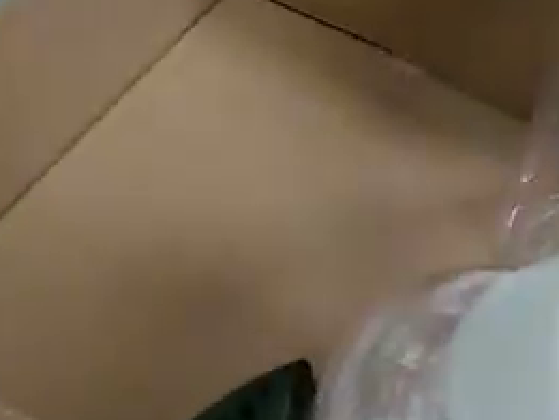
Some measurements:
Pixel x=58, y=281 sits 22.6 centimetres from the camera.
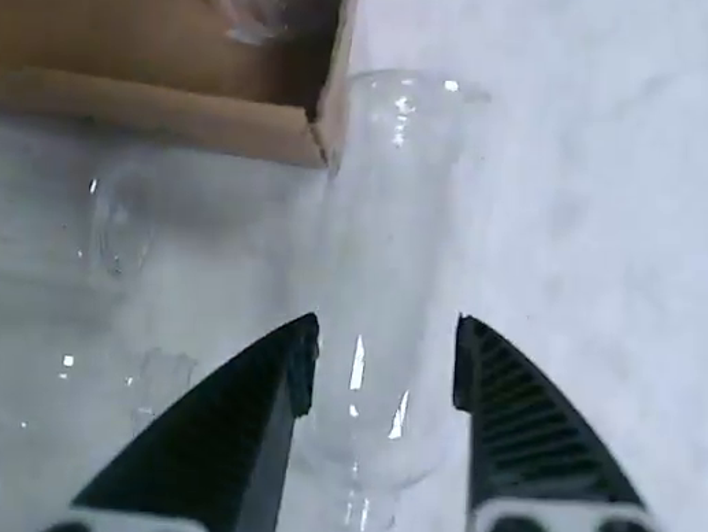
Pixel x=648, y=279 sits 17.9 centimetres from the camera.
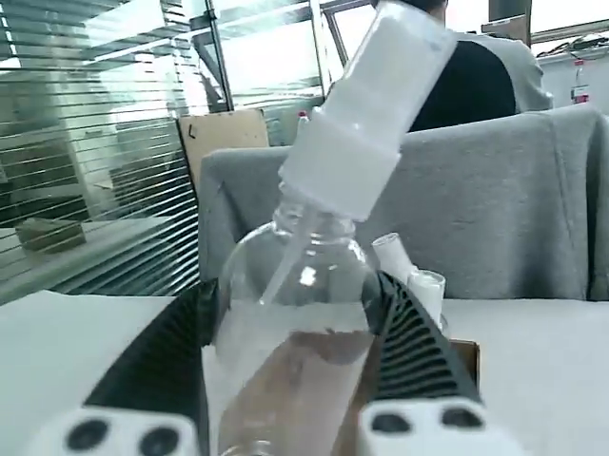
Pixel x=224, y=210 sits 56.2 centimetres from the camera.
